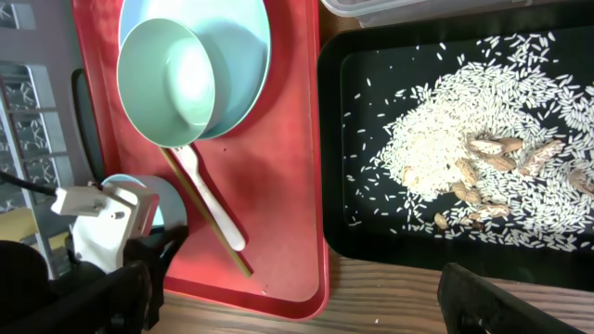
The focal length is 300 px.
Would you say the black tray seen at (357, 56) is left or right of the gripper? right
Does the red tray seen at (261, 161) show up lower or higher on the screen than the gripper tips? higher
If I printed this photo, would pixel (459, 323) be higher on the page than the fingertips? no
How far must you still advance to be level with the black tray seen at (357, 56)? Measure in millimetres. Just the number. 203
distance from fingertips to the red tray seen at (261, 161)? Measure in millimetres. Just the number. 228
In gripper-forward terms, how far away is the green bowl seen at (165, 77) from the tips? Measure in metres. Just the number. 0.269
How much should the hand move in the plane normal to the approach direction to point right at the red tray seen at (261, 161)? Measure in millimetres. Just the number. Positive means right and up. -36, -56
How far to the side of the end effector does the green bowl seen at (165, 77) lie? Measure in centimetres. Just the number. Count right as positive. -14.4
